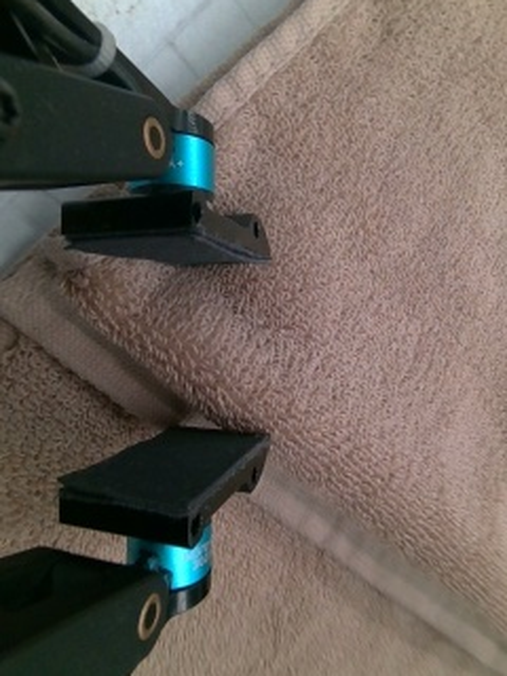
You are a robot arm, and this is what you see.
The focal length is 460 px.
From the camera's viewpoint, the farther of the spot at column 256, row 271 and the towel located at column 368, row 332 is the towel located at column 368, row 332.
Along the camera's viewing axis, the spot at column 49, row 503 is nine centimetres out.
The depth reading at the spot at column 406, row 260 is thirteen centimetres.
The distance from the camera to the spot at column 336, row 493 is eleven centimetres.
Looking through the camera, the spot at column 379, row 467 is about twelve centimetres away.
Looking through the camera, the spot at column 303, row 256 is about ten centimetres away.
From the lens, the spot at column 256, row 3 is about twelve centimetres away.
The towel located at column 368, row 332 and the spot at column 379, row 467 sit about three centimetres from each other.
